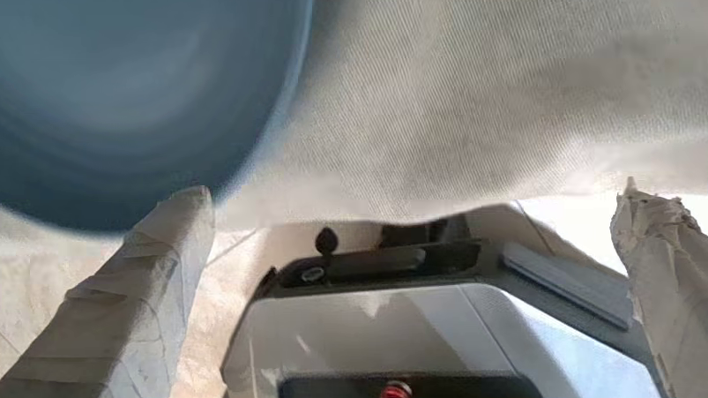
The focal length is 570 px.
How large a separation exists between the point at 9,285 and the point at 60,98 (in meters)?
1.059

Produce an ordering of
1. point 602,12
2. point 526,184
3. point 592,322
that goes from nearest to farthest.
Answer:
point 602,12
point 526,184
point 592,322

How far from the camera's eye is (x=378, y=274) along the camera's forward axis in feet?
1.609

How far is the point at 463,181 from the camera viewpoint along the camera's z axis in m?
0.181

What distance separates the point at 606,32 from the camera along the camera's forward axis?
14.8 centimetres

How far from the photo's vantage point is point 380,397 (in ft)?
1.745

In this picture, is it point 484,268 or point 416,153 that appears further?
point 484,268

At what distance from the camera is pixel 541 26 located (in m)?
0.153

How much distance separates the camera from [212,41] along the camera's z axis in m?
0.159

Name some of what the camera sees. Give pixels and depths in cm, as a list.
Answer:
- red knob (397, 396): 51.9 cm

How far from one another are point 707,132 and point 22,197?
0.741 ft

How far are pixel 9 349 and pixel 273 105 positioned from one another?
127.6cm

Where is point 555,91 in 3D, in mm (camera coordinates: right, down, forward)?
(57, -30, 160)

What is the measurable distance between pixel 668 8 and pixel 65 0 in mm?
165

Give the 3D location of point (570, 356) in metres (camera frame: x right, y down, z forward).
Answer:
(0.174, 0.126, 0.439)

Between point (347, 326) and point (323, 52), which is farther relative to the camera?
point (347, 326)

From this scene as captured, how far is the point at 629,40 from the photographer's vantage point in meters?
0.147

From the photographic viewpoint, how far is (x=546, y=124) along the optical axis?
0.164 meters
